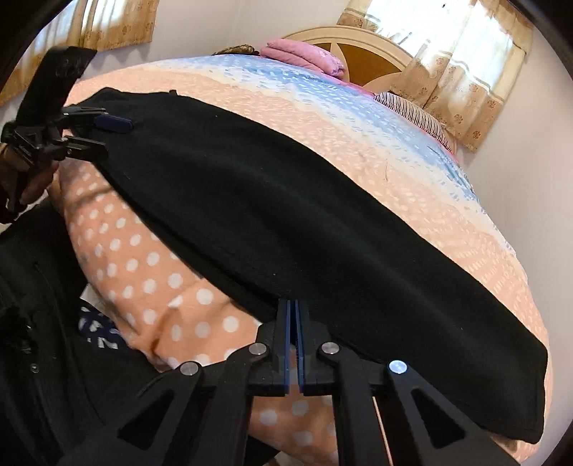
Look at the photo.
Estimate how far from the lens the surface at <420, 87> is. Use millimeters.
1116
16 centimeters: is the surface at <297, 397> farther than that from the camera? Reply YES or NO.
NO
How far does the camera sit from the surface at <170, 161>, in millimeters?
168
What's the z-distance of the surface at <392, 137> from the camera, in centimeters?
53.6
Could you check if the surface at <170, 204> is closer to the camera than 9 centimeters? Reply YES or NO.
NO
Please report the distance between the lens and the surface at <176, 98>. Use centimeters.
24.4
